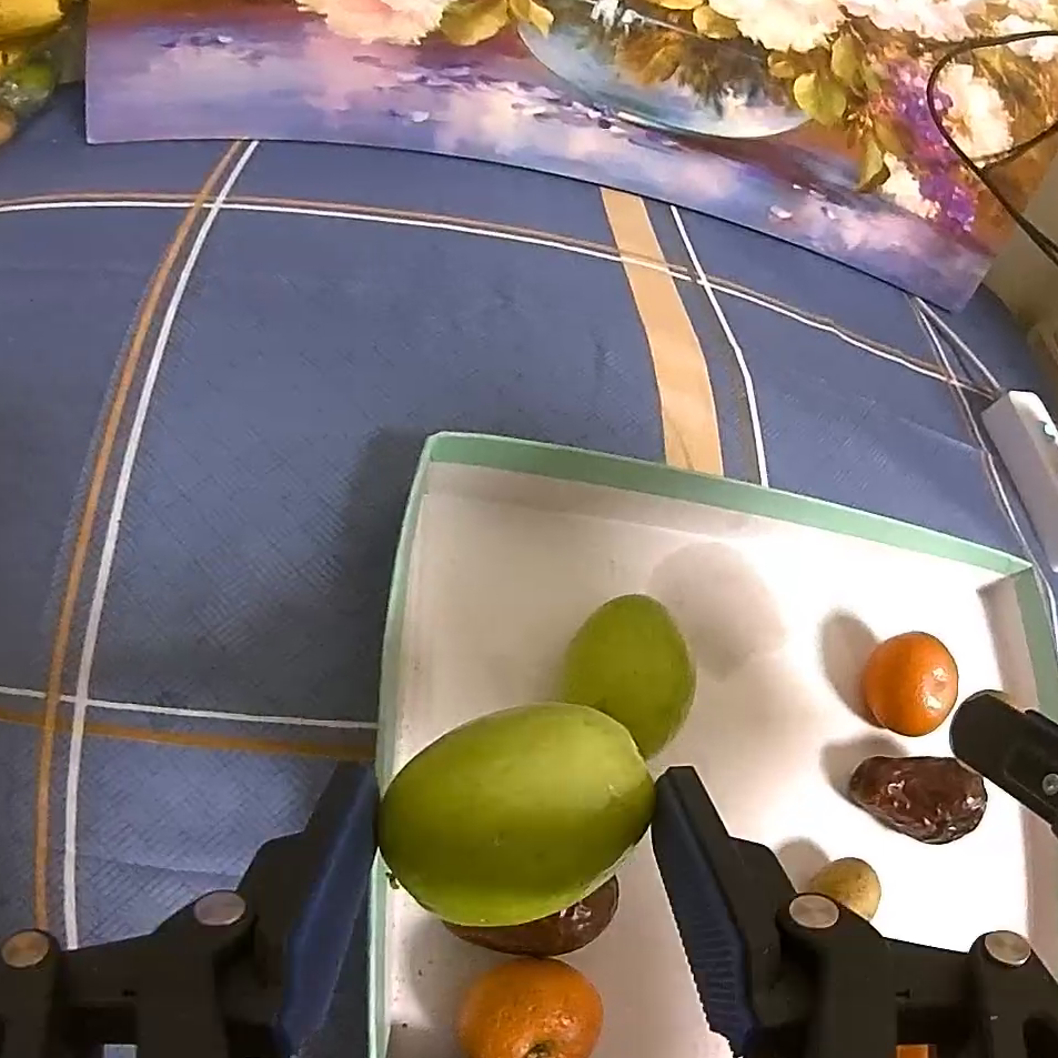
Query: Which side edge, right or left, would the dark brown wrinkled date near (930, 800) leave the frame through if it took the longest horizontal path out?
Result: left
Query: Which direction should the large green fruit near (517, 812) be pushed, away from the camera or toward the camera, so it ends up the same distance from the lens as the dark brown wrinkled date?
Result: away from the camera
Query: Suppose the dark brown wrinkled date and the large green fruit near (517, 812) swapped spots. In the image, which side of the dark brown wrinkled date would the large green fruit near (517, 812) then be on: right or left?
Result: right
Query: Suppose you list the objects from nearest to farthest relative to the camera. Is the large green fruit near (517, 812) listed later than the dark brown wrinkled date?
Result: no
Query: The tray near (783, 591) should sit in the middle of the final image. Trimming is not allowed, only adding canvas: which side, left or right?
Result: right
